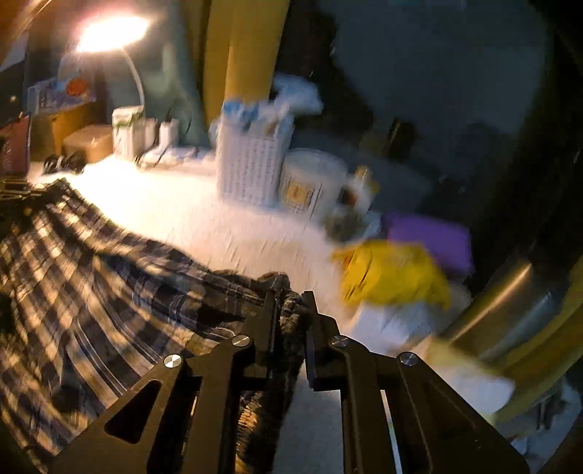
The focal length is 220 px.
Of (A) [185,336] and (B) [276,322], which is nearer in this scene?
(B) [276,322]

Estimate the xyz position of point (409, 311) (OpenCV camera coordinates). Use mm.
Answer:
(151, 88, 234)

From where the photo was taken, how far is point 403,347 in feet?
0.66

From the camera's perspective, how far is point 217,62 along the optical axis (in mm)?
290

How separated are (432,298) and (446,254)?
0.15 m

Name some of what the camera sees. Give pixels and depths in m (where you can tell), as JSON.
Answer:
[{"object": "mug", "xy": [313, 182], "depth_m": 0.325}, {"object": "yellow bag", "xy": [394, 277], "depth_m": 0.228}, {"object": "steel bottle", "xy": [510, 310]}]

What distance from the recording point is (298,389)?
0.587ft

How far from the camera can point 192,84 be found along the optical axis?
31.0cm

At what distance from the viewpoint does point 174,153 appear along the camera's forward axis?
16.61 inches

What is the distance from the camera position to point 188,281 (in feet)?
0.72

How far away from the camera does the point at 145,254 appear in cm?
23.9

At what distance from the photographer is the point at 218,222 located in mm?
341

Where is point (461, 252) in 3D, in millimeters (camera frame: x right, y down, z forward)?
(345, 25, 342)

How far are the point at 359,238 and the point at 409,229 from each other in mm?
121

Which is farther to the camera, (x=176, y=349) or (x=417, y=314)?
(x=417, y=314)

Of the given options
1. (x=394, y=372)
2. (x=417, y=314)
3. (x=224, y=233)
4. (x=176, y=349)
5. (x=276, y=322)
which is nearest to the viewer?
(x=394, y=372)

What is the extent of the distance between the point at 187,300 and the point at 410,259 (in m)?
0.27

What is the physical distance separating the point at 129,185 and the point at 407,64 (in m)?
0.63
